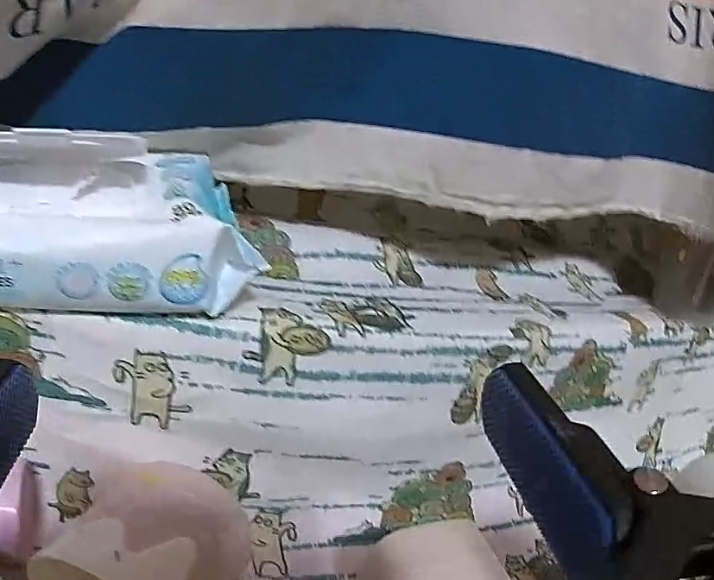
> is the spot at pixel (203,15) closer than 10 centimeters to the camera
nope
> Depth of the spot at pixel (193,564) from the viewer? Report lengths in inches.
8.1 inches
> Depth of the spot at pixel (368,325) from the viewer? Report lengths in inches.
11.9 inches
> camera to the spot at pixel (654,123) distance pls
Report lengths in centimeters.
36.4 centimeters
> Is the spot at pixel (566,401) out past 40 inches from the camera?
nope
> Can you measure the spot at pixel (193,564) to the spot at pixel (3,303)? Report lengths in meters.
0.151 meters
